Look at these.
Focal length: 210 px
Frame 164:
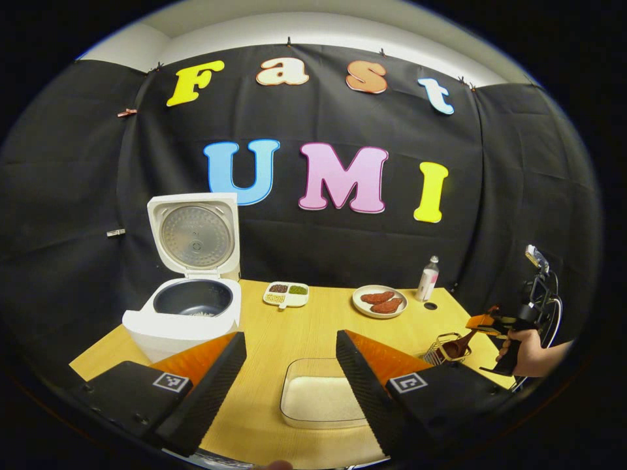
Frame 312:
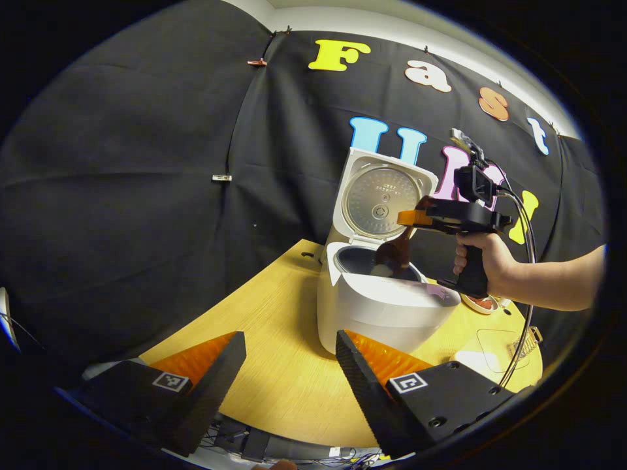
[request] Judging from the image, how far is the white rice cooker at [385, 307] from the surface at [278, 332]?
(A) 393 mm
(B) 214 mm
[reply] (B)
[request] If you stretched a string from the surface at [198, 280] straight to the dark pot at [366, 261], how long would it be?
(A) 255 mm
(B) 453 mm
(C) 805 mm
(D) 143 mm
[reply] (C)
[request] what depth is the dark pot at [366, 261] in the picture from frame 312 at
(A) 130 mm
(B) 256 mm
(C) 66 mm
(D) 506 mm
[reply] (D)
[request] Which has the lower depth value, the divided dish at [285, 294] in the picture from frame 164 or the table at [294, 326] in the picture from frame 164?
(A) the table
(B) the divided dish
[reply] (A)
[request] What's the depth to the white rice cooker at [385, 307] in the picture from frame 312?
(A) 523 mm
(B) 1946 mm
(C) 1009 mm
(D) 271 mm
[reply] (D)
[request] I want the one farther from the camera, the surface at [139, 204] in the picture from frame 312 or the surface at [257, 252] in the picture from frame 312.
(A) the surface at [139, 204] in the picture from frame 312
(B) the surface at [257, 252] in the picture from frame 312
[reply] (B)
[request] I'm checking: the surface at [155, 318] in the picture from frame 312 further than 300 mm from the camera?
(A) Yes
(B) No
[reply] (A)
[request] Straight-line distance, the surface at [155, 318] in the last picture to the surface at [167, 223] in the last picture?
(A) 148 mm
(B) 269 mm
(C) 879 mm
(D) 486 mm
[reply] (D)
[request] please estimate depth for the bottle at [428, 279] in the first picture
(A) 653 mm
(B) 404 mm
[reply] (A)
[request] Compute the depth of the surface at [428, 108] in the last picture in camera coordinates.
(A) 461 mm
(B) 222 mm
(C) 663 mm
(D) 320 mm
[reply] (C)
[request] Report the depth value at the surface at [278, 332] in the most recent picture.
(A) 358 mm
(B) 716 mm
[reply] (A)
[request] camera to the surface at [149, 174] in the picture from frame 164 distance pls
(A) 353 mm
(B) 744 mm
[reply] (B)
